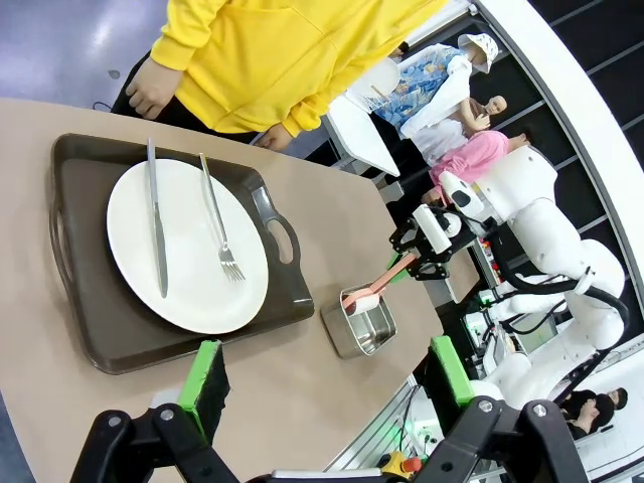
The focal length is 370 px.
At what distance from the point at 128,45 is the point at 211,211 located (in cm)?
195.7

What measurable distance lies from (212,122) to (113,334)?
50.2 centimetres

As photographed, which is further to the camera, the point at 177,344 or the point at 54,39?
the point at 54,39

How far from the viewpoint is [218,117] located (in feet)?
2.275

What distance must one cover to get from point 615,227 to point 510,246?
134.1 centimetres

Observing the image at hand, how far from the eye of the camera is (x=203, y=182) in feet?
1.738

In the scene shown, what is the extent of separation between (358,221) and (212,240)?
0.556 m

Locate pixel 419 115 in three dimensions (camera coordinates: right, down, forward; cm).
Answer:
(62.4, -83.9, 216.9)

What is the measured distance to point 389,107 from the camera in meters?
2.345

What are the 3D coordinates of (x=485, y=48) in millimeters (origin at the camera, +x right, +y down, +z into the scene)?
(1010, -1218, 1859)

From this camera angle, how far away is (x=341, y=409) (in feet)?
1.878

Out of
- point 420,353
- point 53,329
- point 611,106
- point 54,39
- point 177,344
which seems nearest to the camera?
point 53,329

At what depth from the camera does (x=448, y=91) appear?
2038 millimetres

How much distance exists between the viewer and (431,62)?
85.86 inches

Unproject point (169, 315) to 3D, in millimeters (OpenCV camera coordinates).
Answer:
(-171, 77, 385)

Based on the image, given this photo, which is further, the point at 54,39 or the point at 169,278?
the point at 54,39

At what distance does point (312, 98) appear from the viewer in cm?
75.7

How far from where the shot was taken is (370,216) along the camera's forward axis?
1.088 metres

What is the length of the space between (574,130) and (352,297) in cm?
375.9

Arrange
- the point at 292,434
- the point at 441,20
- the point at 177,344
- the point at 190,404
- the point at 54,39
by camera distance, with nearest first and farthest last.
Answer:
the point at 190,404
the point at 177,344
the point at 292,434
the point at 54,39
the point at 441,20

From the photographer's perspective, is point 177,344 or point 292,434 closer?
point 177,344

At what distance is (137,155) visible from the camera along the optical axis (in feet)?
1.474

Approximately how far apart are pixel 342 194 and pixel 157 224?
62.6 cm
